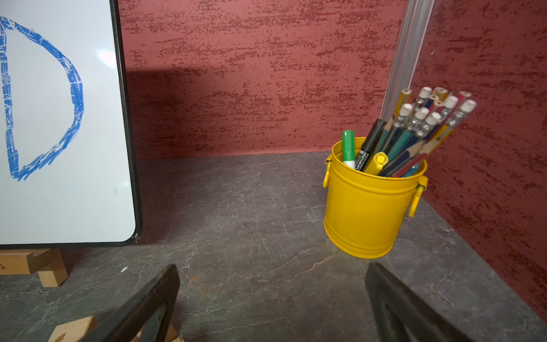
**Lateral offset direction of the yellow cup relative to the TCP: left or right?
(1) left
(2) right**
(2)

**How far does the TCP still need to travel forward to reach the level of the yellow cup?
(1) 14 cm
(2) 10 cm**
(2)

